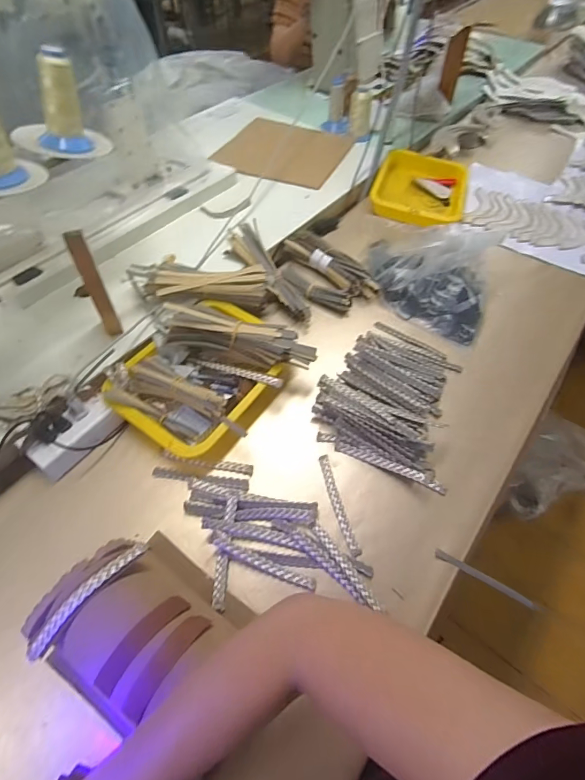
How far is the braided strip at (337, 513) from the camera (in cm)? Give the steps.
Endpoints: (320, 456), (356, 558)
True span ≈ 14.5 cm
Apparent span = √((356 - 320)² + (558 - 456)²) = 108 px
Focal length ≈ 410 px
Distance = focal length · true span / apparent span = 410 · 14.5 / 108 = 55.0 cm
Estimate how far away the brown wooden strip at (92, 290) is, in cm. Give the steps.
Endpoints: (70, 231), (115, 336)
True span ≈ 16.5 cm
Apparent span = √((115 - 70)² + (336 - 231)²) = 114 px
Distance = focal length · true span / apparent span = 410 · 16.5 / 114 = 59.3 cm
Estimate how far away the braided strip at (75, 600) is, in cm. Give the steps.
Endpoints: (139, 541), (27, 657)
True span ≈ 15.3 cm
Apparent span = √((139 - 27)² + (657 - 541)²) = 161 px
Distance = focal length · true span / apparent span = 410 · 15.3 / 161 = 39.0 cm
